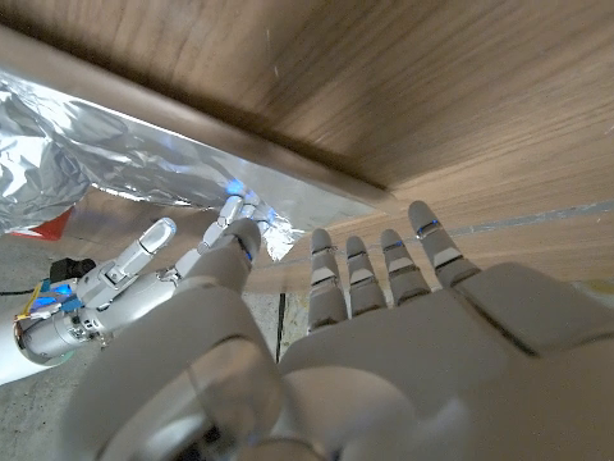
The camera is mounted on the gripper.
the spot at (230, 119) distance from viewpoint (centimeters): 18.7
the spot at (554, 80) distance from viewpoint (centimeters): 12.5
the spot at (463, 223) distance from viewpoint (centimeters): 27.3
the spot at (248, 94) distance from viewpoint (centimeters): 16.4
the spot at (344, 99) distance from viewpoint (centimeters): 15.6
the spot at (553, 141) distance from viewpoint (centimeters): 15.8
